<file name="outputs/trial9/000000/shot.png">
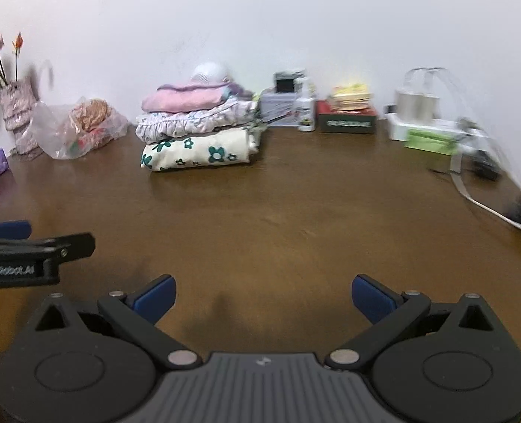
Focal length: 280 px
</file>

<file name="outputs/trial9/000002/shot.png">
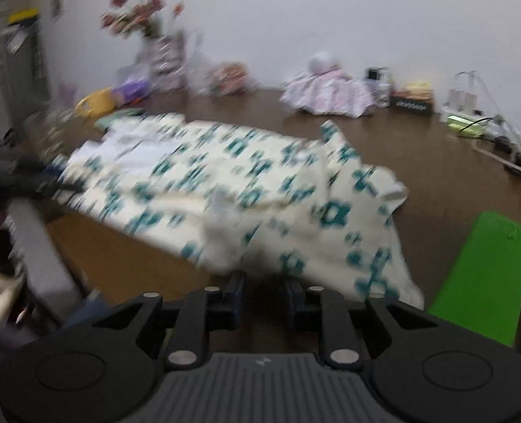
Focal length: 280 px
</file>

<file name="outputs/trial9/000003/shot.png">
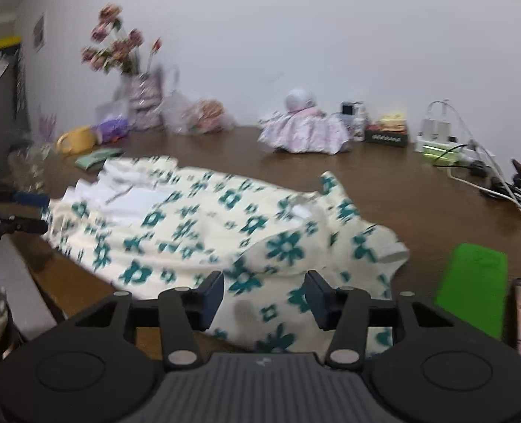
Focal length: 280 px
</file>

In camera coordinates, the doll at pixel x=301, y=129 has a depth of 583 millimeters.
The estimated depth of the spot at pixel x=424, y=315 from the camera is 72 millimeters.
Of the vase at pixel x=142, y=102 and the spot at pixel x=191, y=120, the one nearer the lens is the spot at pixel x=191, y=120.
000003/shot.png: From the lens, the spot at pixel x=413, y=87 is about 622 millimeters away.
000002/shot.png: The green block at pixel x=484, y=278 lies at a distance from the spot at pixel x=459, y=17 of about 718 millimeters.
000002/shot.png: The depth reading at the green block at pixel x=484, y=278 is 134 millimeters.
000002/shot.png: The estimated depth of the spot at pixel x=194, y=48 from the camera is 976 millimeters.
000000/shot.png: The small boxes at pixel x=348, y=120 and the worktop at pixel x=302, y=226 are 270 millimeters apart.
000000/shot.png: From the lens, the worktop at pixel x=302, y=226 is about 273 millimeters away.
